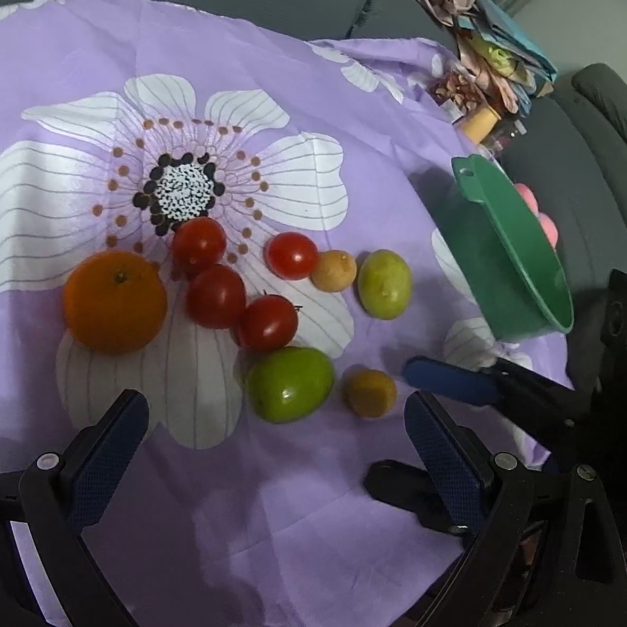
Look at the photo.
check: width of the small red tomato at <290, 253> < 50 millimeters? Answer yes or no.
Yes
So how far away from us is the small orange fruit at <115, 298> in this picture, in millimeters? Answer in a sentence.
The estimated depth of the small orange fruit at <115, 298> from the camera is 106 millimeters.
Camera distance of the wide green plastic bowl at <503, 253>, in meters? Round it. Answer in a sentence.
Looking through the camera, the wide green plastic bowl at <503, 253> is about 0.21 meters away.
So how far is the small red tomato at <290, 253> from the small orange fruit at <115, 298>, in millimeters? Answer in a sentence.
In the real scene, the small red tomato at <290, 253> and the small orange fruit at <115, 298> are separated by 96 millimeters, point to point.
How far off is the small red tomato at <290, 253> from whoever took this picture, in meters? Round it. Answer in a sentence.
Measured from the camera, the small red tomato at <290, 253> is 0.17 meters away.
